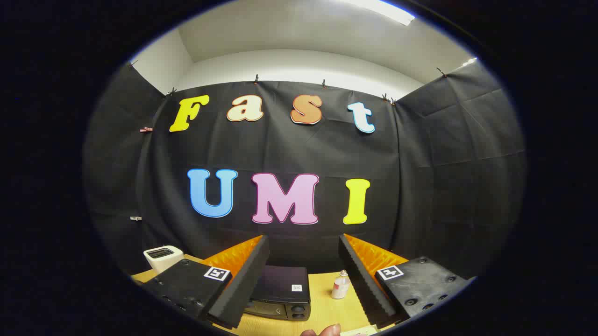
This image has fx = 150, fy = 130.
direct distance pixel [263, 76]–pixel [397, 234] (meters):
1.678
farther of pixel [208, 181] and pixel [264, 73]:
pixel [264, 73]
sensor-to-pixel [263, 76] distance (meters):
0.945
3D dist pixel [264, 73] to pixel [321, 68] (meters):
0.496
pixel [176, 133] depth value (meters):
0.780
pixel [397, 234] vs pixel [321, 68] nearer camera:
pixel [397, 234]
